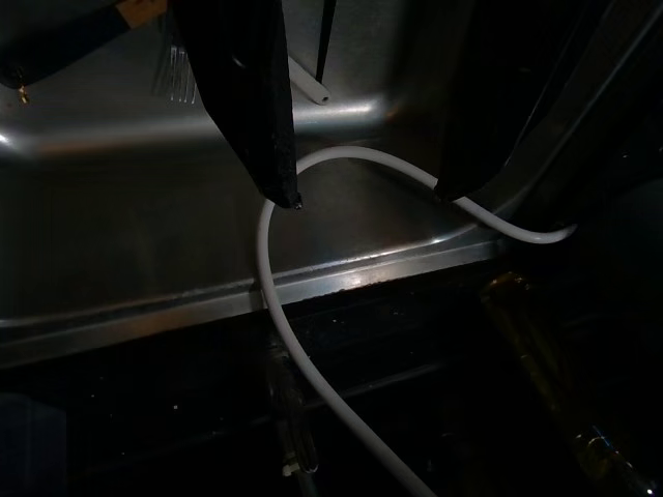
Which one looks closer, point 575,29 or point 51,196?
point 575,29

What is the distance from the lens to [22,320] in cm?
29.7

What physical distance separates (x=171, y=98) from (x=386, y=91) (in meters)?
0.231

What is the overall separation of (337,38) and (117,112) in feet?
0.736

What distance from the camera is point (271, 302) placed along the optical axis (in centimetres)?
34.7

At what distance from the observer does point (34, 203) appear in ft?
1.148

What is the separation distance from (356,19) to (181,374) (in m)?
0.381

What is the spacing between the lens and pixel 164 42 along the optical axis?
1.161 feet

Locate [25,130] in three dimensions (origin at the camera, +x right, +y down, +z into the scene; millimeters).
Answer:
(-271, -110, 361)

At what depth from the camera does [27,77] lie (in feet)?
1.107

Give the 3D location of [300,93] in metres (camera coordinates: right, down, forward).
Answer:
(-0.032, -0.172, 0.437)

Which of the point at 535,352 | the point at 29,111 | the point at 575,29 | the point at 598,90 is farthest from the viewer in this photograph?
the point at 535,352

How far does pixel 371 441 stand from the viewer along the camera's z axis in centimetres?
29.1

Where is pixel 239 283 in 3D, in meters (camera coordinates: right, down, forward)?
(-0.079, 0.024, 0.354)

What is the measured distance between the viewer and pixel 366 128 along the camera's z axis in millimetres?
471

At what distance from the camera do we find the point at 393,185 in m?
0.435

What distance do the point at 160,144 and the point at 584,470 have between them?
505 mm

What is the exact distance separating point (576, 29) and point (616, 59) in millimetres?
303

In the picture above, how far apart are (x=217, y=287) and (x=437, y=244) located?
0.213m

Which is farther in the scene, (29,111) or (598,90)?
(29,111)

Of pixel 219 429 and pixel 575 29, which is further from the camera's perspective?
pixel 219 429

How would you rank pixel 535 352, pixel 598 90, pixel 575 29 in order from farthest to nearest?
1. pixel 535 352
2. pixel 598 90
3. pixel 575 29

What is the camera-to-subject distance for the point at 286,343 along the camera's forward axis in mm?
338
